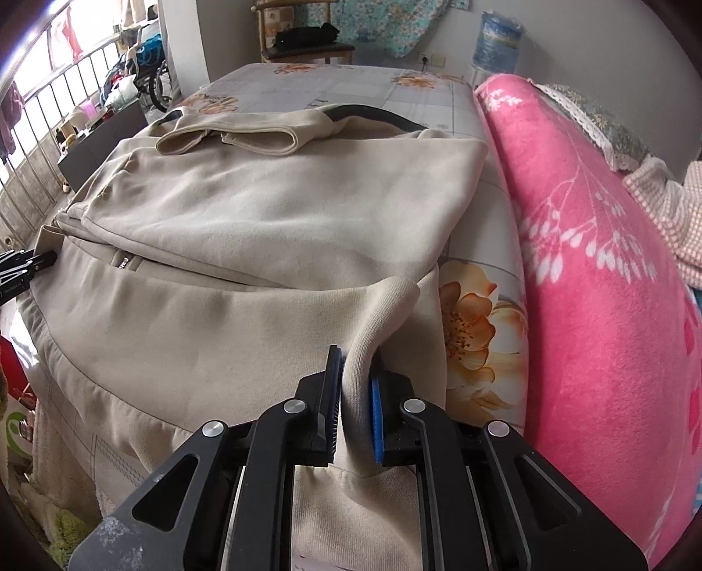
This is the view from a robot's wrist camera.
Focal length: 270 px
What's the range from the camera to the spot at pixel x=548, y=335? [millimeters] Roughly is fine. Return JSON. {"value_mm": 159}
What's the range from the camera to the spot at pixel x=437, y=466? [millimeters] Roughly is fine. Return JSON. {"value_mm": 53}
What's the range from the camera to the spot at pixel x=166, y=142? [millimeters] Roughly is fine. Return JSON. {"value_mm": 218}
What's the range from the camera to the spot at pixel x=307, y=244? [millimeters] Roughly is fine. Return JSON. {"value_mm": 155}
